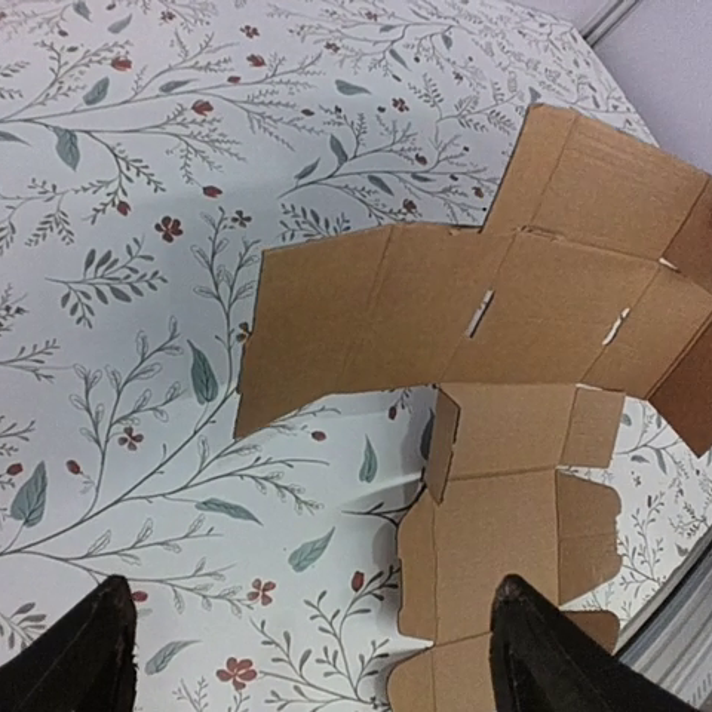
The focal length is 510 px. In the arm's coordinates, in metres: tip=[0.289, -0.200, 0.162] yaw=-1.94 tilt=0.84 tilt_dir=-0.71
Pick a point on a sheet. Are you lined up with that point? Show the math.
Sheet: pixel (71, 174)
Spot straight below the gripper: (201, 555)
Error right in the picture ≈ -0.099 m
Error up in the picture ≈ 0.211 m
Picture right, in the arm's axes = (cos(yaw), sin(yaw)) = (cos(-1.94), sin(-1.94)) = (-0.361, -0.933)
Picture up, in the arm's axes = (-sin(yaw), cos(yaw)) = (0.933, -0.361)
Move = error right × picture right + error up × picture up = -0.099 × (-0.361, -0.933) + 0.211 × (0.933, -0.361) = (0.233, 0.016) m
Goal = tip + move = (0.289, -0.200) + (0.233, 0.016) = (0.522, -0.184) m
Distance to move = √(0.233² + 0.016²) = 0.234 m
Lined up (within 0.02 m)? 0.234 ≥ 0.02, so no
